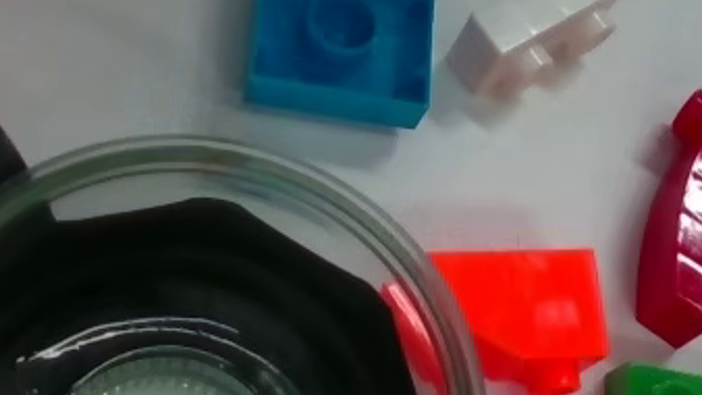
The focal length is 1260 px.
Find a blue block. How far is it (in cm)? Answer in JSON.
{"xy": [345, 3], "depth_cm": 22.5}
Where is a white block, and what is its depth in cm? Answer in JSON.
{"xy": [507, 44], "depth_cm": 22.5}
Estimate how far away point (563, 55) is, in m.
0.243
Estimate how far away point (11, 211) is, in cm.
17.8
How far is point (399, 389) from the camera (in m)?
0.195
